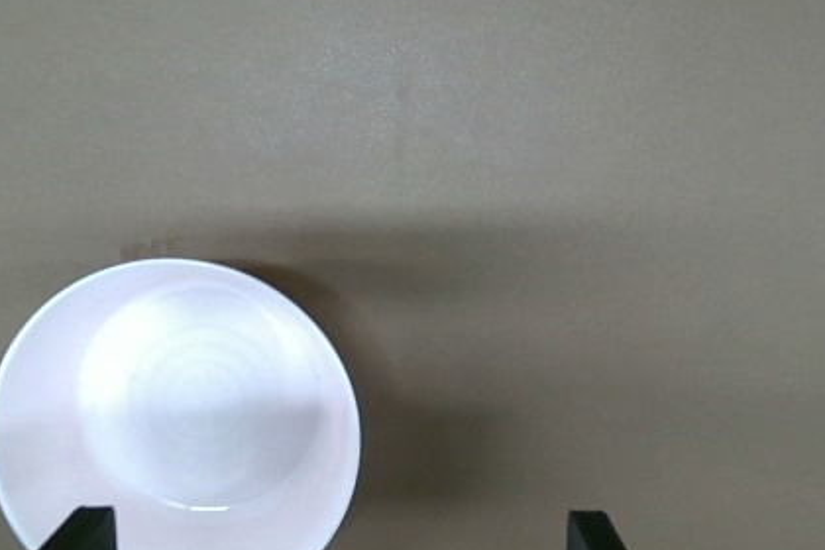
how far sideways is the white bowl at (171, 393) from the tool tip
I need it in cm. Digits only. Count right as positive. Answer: -7.3
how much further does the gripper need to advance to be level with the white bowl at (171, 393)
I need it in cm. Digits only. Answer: 12.2
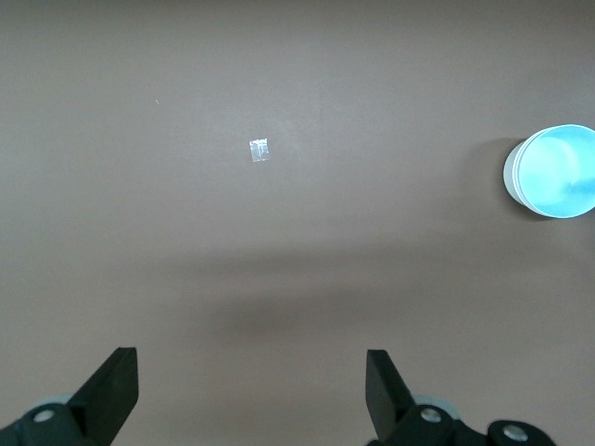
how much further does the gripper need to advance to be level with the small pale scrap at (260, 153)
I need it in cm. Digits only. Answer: 40.1
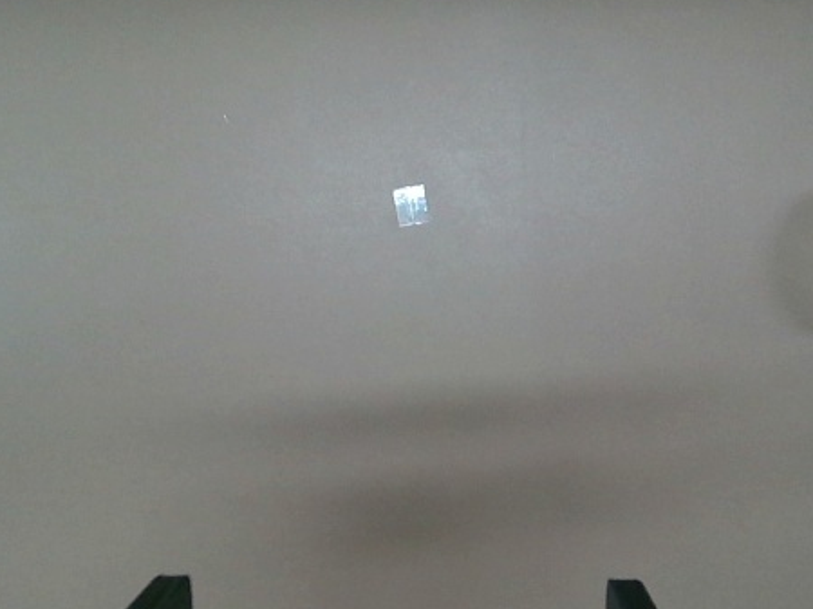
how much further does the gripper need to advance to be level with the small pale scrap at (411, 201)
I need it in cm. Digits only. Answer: 40.1
